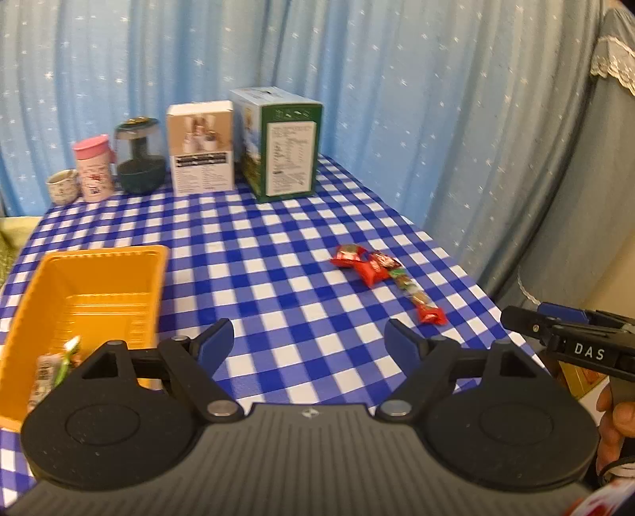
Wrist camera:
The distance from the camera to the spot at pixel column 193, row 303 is 37.9 centimetres.
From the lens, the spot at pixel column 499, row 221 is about 105.1 centimetres away.
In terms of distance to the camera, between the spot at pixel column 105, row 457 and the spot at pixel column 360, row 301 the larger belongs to the spot at pixel column 360, row 301.
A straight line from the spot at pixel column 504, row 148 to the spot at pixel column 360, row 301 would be 92.0 centimetres long.
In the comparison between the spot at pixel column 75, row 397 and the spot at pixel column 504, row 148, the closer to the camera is the spot at pixel column 75, row 397.
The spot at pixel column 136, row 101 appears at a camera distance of 70.4 centimetres.
